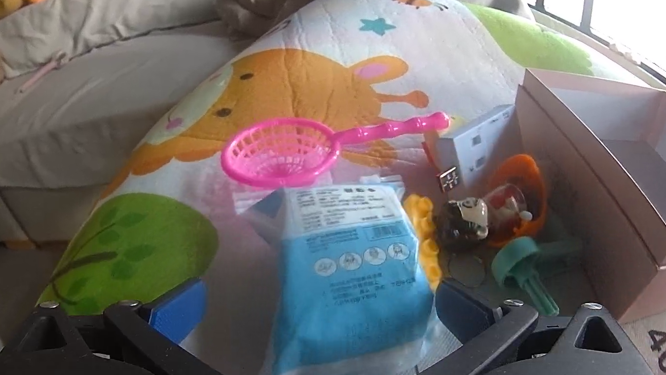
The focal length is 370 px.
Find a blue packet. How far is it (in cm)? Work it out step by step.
Position in the image: (352, 275)
Edges: (280, 281), (426, 278)
Span in the image = sqrt((426 - 280)**2 + (281 - 278)**2) = 146 px
True span ~ 5.9 cm
Distance = focal length * true span / span in the image = 370 * 5.9 / 146 = 15.0 cm
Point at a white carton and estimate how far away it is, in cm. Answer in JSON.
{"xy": [474, 144], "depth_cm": 21.8}
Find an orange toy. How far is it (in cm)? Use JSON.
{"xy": [518, 197], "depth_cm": 18.7}
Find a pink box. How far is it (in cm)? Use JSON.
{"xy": [610, 183], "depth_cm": 15.4}
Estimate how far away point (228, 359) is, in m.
0.157
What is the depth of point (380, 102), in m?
0.351
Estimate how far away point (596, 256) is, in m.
0.165
